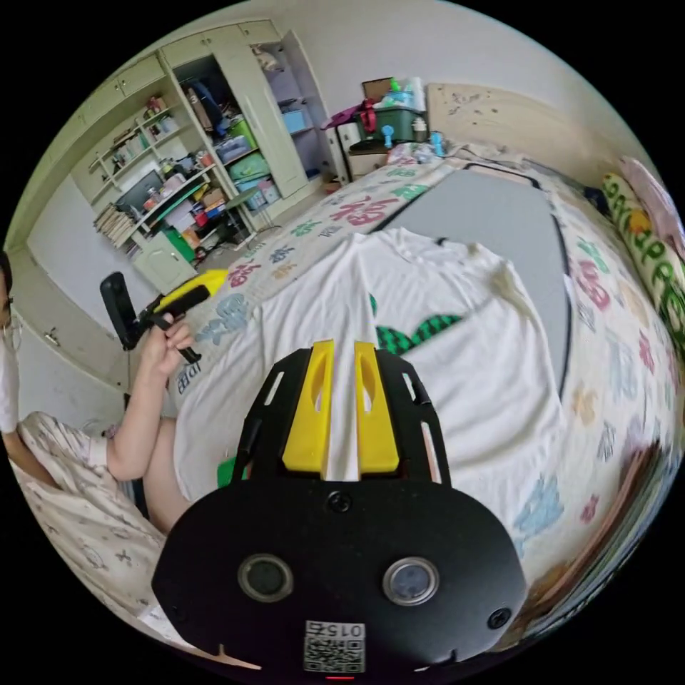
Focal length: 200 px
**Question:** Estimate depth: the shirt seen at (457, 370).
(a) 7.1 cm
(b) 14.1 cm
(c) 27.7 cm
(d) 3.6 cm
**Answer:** c

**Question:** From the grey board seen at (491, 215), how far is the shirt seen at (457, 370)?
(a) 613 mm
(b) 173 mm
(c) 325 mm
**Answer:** a

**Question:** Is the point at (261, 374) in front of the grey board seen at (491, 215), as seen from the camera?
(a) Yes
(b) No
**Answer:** a

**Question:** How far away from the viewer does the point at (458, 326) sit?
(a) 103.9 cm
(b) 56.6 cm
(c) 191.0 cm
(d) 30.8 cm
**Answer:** d

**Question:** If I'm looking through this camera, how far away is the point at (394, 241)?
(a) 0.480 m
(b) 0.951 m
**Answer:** a

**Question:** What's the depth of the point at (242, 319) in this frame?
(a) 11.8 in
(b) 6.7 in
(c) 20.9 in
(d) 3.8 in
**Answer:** c

